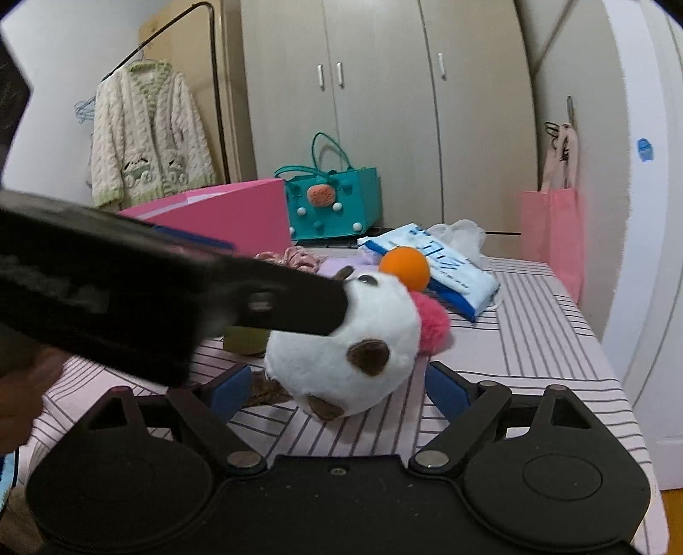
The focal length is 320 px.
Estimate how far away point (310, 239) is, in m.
0.996
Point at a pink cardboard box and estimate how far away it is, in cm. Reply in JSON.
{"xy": [247, 216], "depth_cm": 34.1}
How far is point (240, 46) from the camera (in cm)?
105.6
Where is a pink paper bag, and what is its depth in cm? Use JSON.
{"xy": [551, 212], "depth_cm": 54.1}
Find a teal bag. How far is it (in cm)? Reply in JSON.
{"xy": [331, 203], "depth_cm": 91.1}
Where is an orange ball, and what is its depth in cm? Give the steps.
Location: (404, 263)
Opposite edges: (387, 253), (429, 280)
Apparent span = sqrt((429 - 387)**2 + (280 - 253)**2) = 50 px
Actual span ~ 3.7 cm
Depth = focal length * actual span / apparent span = 320 * 3.7 / 50 = 23.7 cm
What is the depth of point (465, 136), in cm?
88.0
